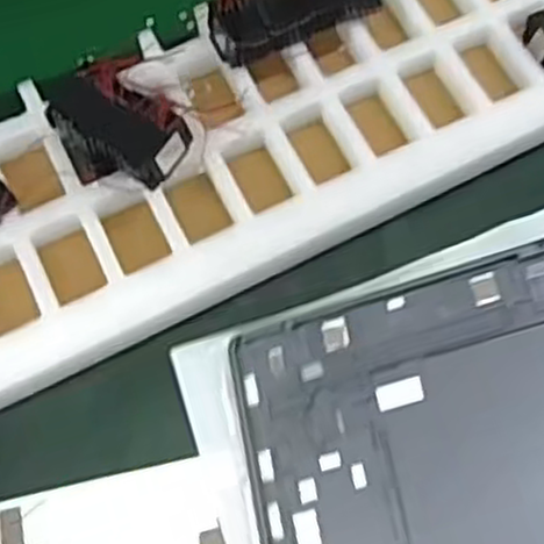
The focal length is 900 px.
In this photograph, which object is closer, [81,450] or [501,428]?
[501,428]

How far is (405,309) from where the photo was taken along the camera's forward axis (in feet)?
1.378

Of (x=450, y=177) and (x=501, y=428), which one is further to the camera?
(x=450, y=177)

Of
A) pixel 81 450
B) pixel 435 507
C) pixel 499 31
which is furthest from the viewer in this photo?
pixel 499 31

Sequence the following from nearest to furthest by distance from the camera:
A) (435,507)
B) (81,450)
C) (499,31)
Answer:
(435,507) < (81,450) < (499,31)

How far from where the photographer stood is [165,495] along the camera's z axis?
41.9cm

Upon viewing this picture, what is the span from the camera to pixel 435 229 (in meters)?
0.477

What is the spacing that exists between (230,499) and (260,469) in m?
0.019

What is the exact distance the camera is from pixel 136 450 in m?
0.428

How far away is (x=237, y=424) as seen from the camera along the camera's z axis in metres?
0.426

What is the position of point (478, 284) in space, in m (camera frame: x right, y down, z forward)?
(0.095, 0.006, 0.412)

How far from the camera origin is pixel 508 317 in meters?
0.402

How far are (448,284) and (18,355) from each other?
204 millimetres

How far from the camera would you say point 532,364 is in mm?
390

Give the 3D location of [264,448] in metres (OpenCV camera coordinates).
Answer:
(-0.003, 0.082, 0.419)

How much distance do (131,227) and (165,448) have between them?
114mm

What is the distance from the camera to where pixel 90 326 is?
17.14 inches

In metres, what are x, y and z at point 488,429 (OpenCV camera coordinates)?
(0.094, 0.068, 0.389)

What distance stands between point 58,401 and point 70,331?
0.034 metres

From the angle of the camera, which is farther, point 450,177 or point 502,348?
point 450,177

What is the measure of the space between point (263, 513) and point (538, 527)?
0.120m

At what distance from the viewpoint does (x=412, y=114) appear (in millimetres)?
473

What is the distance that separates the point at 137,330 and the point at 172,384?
0.102 ft
